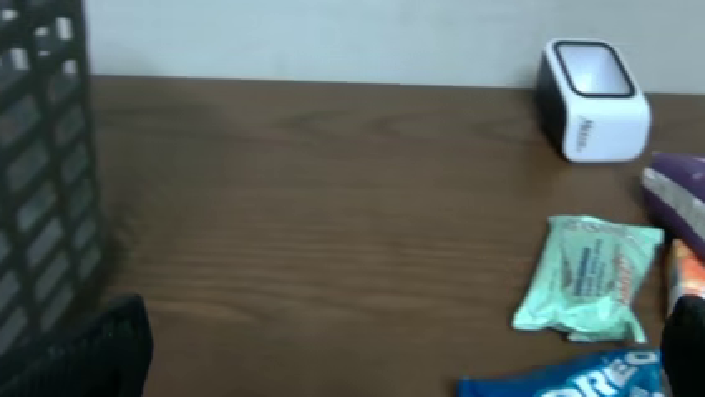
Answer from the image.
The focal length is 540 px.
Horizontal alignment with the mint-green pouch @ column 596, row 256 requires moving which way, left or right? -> right
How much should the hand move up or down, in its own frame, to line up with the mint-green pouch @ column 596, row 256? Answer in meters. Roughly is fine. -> 0.17 m down
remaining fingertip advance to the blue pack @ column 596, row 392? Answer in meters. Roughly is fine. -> approx. 0.13 m
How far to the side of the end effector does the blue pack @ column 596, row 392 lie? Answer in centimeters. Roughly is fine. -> 10 cm right
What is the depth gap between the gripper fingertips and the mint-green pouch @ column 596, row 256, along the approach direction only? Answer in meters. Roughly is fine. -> approx. 0.23 m
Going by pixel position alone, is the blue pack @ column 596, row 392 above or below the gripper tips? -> below
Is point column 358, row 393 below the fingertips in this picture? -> yes
